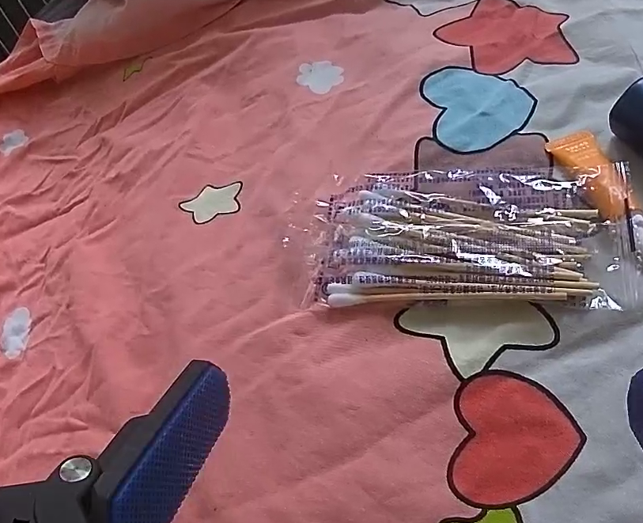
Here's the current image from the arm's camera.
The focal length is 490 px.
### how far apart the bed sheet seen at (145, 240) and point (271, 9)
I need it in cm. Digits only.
19.7

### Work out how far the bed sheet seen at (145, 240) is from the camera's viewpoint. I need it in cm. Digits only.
24.6

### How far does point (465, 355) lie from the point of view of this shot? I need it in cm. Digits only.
16.8

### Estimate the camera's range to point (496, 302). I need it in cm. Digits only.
17.3

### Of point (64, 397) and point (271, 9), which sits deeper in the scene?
point (271, 9)

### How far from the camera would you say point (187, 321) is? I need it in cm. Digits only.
21.1

